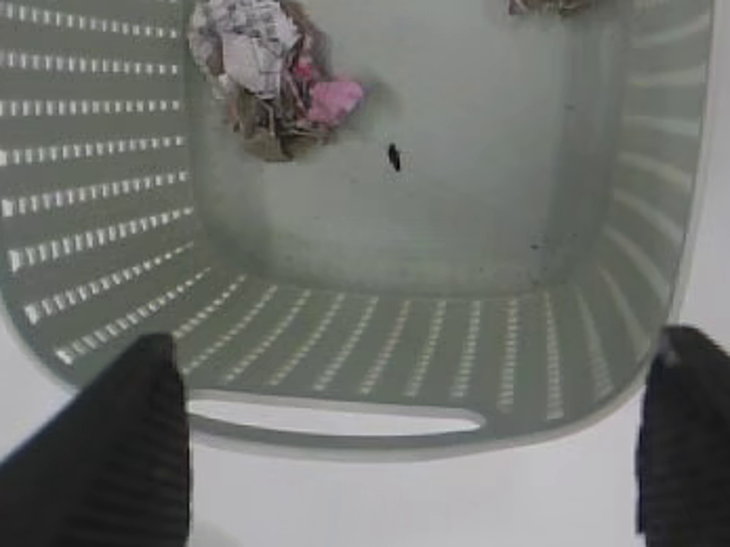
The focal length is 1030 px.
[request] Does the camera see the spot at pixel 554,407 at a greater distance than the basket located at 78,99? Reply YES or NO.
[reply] NO
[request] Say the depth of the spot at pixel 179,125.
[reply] 30.7 cm
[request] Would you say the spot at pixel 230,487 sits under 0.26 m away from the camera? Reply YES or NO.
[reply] NO
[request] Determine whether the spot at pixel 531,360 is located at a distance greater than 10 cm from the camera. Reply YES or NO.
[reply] YES
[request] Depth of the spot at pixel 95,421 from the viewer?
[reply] 9.8 cm
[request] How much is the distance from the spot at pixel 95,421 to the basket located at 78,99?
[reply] 18.1 cm
